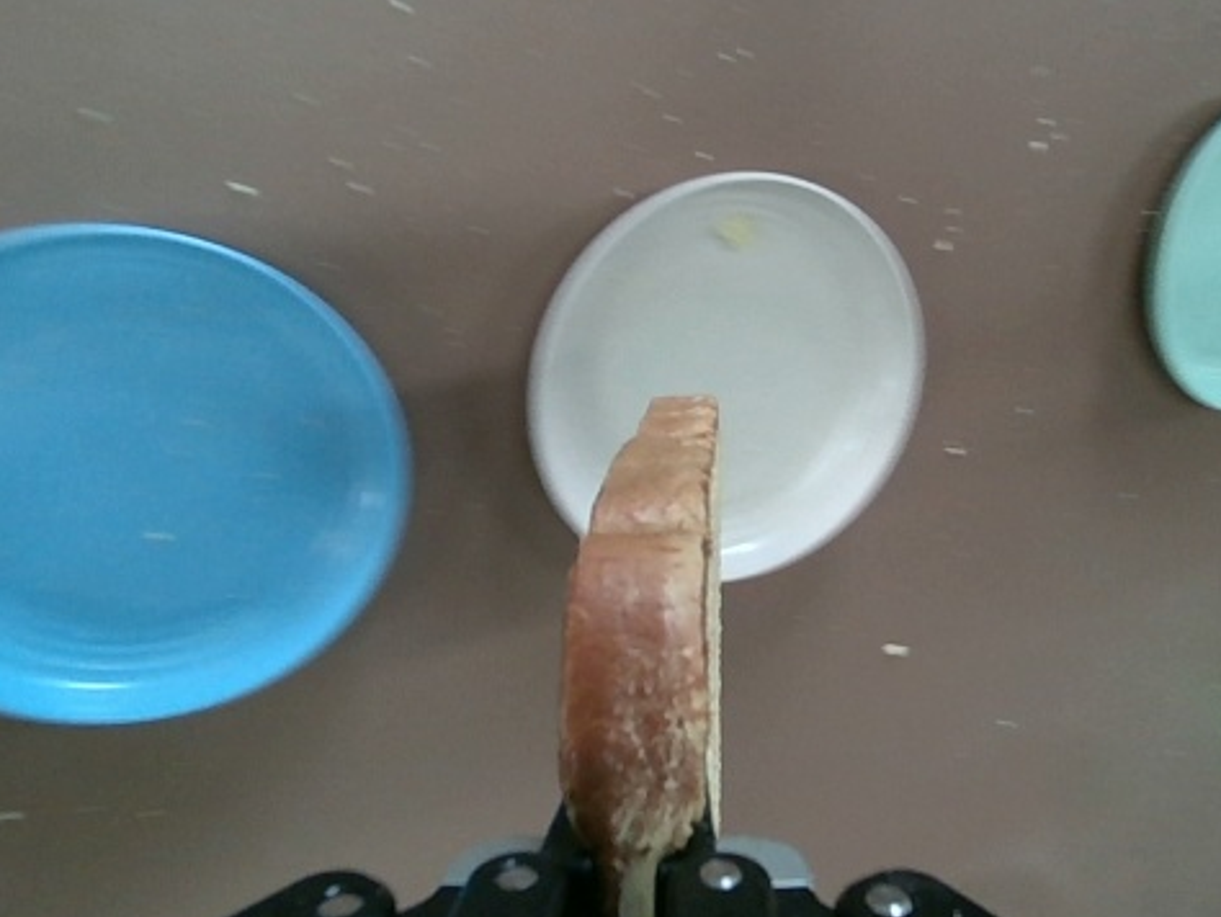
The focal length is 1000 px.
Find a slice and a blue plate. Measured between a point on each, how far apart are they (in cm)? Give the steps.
Slice: pixel (640, 616), depth ≈ 12.3 cm
Blue plate: pixel (142, 449), depth ≈ 38.6 cm
Gap in the image plane ≈ 21.1 cm
Depth gap = 38.6 - 12.3 = 26.3 cm
Total distance = √(gap in the image plane² + depth gap²) = √(21.1² + 26.3²) = 33.7 cm
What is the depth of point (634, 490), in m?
0.152
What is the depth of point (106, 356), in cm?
36.9
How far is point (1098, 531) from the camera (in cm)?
63.7
